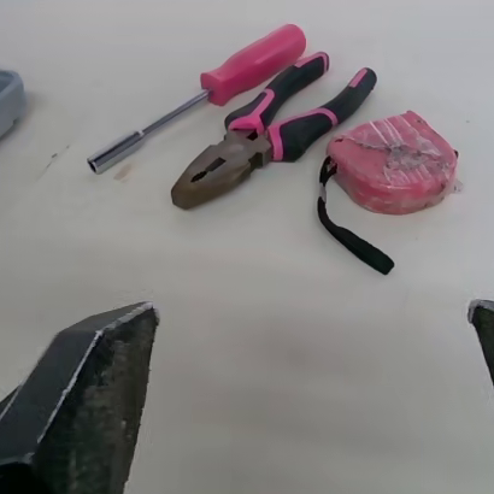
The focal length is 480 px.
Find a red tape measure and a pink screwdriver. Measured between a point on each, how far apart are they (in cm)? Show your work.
Red tape measure: pixel (395, 163), depth ≈ 22.9 cm
Pink screwdriver: pixel (209, 89), depth ≈ 28.9 cm
Gap in the image plane ≈ 11.6 cm
Depth gap = 28.9 − 22.9 = 6.0 cm
Straight-line distance = √(gap in the image plane² + depth gap²) = √(11.6² + 6.0²) = 13.1 cm
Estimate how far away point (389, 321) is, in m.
0.189
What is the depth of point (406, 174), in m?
0.222
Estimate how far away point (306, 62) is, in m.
0.294
